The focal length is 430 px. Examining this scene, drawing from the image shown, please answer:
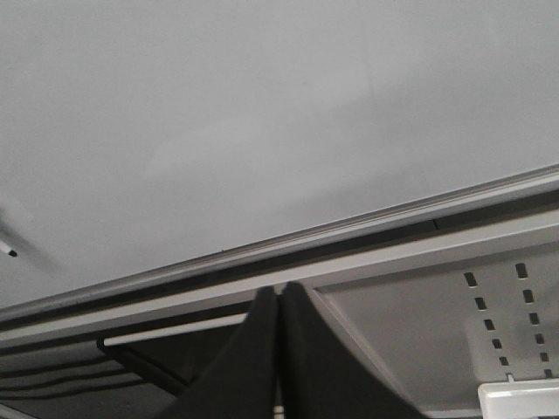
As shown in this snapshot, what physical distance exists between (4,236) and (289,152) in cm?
28.9

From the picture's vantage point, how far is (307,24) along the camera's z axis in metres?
0.226

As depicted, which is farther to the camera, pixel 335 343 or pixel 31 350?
pixel 31 350

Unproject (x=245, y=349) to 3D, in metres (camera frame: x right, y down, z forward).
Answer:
(-0.007, 0.028, 0.081)

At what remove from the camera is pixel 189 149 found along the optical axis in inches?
11.59

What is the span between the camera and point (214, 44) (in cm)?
24.0

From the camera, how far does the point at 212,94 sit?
0.262 metres

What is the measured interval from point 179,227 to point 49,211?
0.110m

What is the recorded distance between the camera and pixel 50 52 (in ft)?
0.839

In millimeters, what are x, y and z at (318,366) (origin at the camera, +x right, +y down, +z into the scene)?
(6, 29, 75)

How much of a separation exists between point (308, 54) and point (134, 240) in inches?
9.07

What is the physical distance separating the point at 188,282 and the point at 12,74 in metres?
0.234

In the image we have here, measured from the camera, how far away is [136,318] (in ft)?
1.557

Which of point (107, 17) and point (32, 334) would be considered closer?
point (107, 17)

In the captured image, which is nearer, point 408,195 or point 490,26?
point 490,26

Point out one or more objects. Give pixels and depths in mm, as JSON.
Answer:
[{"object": "silver rail", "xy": [288, 245], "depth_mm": 350}, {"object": "perforated panel", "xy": [489, 305], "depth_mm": 397}]

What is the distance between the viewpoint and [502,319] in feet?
1.351

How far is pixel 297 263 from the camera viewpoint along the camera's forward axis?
0.394 m
